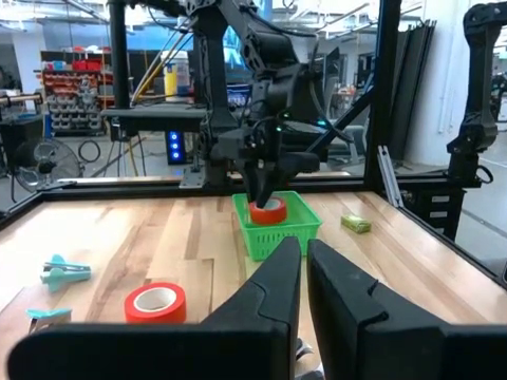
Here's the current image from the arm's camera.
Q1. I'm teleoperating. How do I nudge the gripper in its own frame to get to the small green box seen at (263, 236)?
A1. Left: 0.9in, down: 6.6in and forward: 13.4in.

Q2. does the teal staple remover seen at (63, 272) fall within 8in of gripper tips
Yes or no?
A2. No.

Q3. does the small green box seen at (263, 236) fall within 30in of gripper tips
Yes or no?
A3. Yes.

